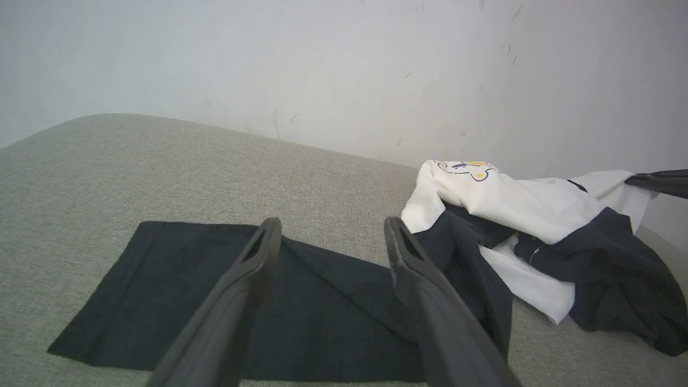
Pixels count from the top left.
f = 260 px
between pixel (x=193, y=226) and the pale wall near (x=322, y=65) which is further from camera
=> the pale wall near (x=322, y=65)
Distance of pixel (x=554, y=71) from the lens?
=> around 0.471 metres
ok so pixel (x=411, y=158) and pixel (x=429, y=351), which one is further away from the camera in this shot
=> pixel (x=411, y=158)
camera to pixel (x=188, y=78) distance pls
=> around 0.511 metres
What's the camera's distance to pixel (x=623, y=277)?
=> around 0.207 metres
